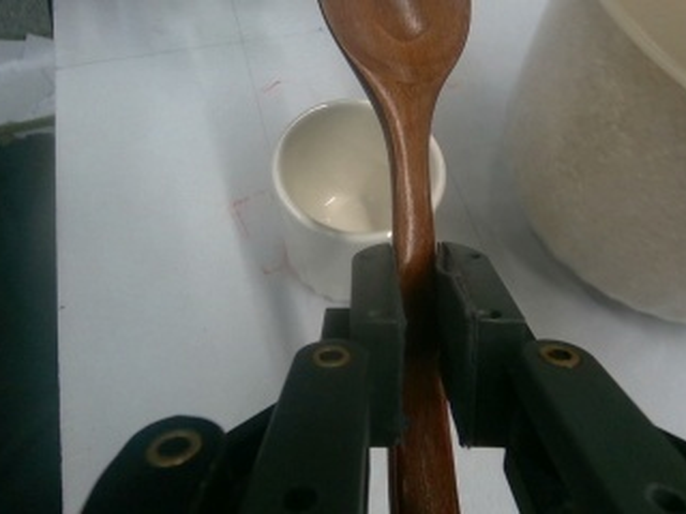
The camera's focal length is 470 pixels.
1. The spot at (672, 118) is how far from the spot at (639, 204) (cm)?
Around 3.4 centimeters.
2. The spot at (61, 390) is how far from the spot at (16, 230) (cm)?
Around 15.3 centimeters.
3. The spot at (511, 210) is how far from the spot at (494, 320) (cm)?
Around 18.8 centimeters.
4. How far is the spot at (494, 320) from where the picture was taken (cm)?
Around 7.0 centimeters.
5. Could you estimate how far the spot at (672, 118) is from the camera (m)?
Around 0.125 meters.
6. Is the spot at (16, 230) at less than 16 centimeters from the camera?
No.
